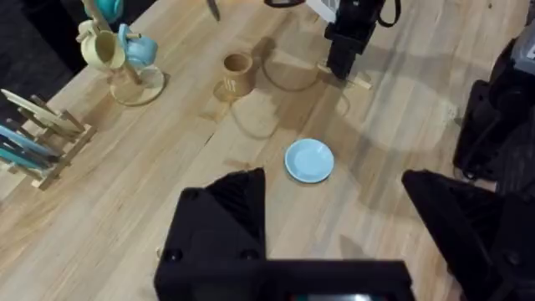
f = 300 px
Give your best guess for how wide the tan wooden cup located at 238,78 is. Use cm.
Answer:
Approx. 5.0 cm
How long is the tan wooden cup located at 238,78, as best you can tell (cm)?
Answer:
Approx. 7.7 cm
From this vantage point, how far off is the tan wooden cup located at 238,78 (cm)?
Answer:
Approx. 52.9 cm
